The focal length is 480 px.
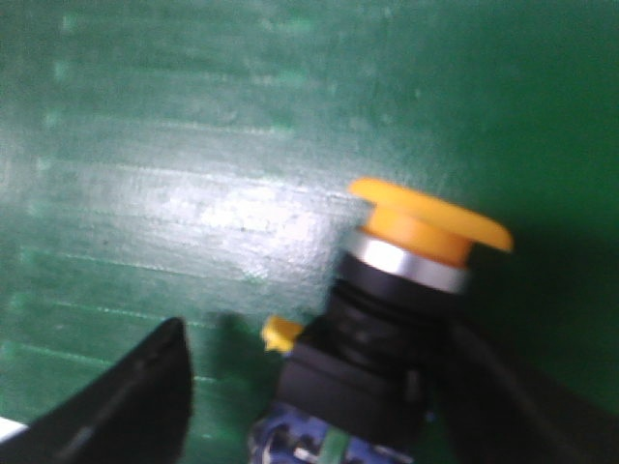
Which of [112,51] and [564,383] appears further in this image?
[112,51]

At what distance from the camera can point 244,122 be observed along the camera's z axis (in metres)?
0.142

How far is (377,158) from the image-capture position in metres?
0.135

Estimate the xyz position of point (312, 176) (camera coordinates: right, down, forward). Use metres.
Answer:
(0.002, -0.013, 0.138)

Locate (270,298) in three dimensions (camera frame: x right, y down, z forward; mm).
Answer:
(-10, 22, 138)

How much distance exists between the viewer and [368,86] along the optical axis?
13.6cm

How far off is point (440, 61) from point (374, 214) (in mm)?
54

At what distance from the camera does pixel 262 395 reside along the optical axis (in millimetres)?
137

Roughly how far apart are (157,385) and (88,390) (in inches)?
0.72

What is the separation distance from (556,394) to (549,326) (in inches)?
2.09

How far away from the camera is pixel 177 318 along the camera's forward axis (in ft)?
0.384

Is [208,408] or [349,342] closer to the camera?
[349,342]

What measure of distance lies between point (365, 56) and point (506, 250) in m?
0.067

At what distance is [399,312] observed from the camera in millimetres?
100

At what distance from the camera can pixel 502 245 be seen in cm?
9.8

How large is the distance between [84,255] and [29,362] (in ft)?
0.126

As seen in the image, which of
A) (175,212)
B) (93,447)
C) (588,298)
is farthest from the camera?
(175,212)

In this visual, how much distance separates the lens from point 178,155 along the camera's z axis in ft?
0.477

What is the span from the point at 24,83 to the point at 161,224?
67 mm

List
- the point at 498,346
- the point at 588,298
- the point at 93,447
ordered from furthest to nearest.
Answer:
the point at 588,298, the point at 498,346, the point at 93,447

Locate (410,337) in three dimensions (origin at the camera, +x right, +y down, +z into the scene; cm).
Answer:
(2.2, 2.4, 10.0)

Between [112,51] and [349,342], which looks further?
[112,51]

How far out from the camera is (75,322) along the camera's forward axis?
14.9 cm
